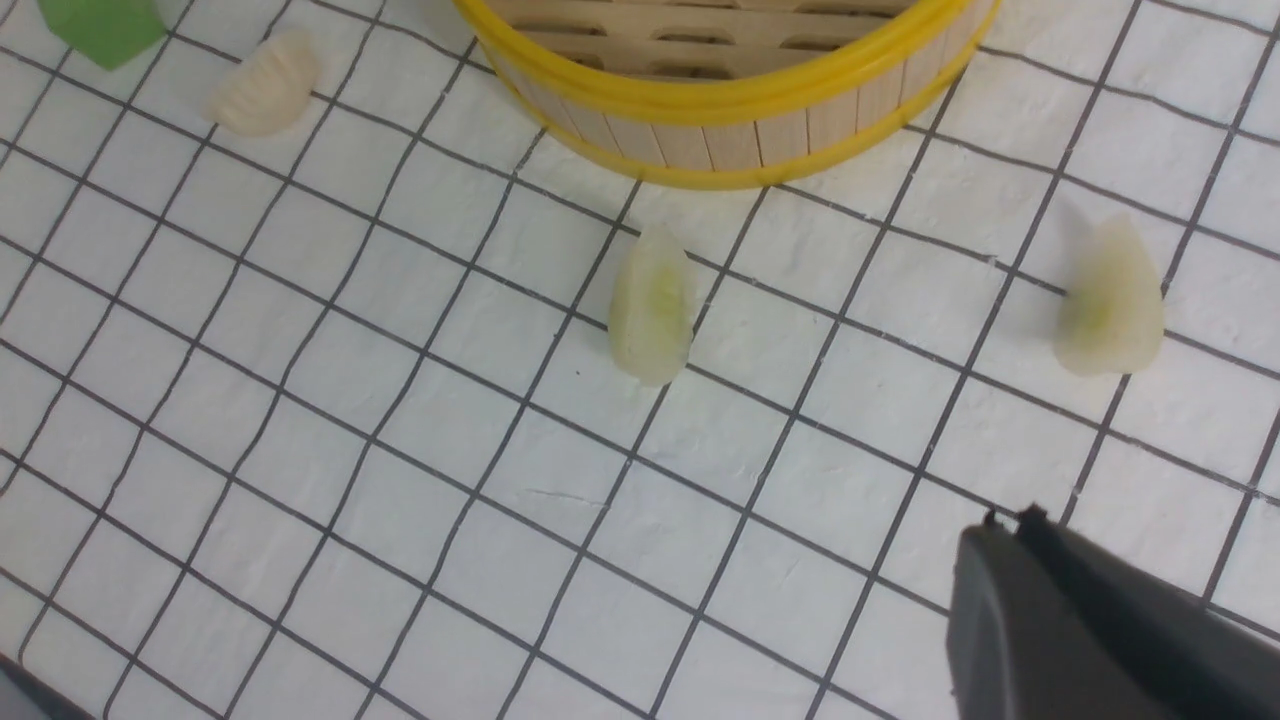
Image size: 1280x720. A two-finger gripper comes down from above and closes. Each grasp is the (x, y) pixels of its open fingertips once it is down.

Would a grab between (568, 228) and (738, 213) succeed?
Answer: No

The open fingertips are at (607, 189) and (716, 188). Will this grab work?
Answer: No

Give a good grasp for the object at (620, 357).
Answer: [[589, 315], [718, 312]]

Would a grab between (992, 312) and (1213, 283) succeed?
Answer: Yes

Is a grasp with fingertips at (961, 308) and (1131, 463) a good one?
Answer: No

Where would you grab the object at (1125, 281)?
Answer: [[1023, 303], [1186, 297]]

